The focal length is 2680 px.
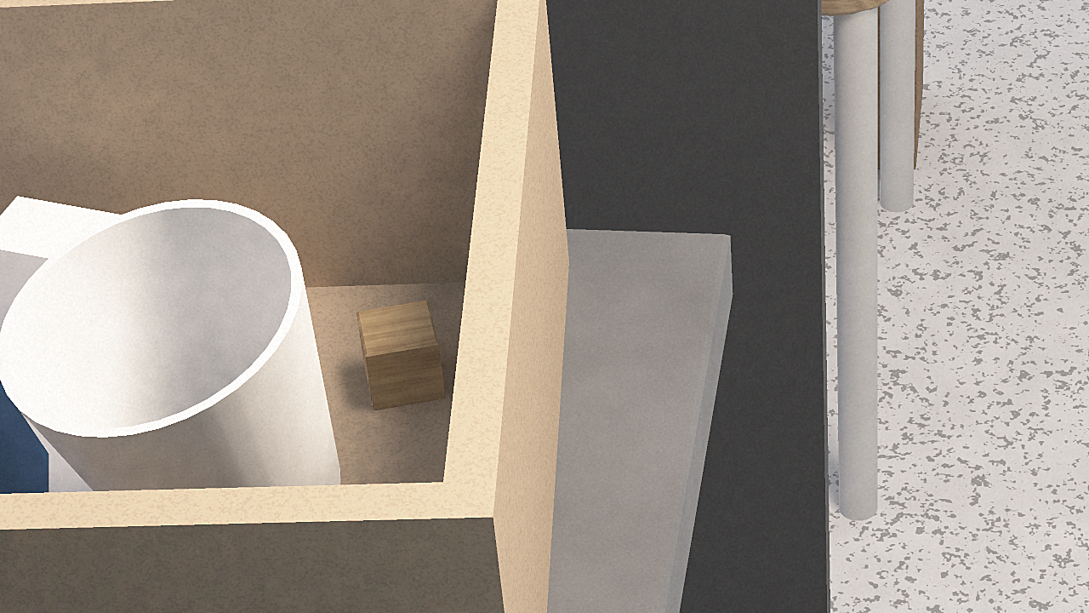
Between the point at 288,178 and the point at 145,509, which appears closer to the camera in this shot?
the point at 145,509

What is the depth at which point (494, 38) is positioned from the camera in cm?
82.3

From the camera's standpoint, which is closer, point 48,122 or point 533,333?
point 533,333

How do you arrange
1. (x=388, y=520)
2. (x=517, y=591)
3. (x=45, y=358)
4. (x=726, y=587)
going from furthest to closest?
(x=726, y=587) > (x=45, y=358) > (x=517, y=591) > (x=388, y=520)

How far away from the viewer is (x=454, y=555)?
26.02 inches

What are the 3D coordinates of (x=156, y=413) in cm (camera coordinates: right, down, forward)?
(-11.5, 3.2, 79.6)

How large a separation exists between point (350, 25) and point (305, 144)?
5.0cm

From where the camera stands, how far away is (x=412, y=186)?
2.942 ft

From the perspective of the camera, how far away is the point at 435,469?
0.84 metres

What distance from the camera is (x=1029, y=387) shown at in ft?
6.74

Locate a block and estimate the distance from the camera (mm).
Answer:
(401, 355), 858 mm

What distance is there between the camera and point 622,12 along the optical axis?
118.3 centimetres

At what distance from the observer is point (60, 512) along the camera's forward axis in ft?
2.19

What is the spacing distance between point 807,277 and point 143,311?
0.54m

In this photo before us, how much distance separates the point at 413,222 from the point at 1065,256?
1.35m

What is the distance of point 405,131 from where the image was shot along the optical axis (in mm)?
883

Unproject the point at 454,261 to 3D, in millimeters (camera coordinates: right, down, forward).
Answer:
(-31, -15, 916)

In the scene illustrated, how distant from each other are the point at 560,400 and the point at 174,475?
18.3cm
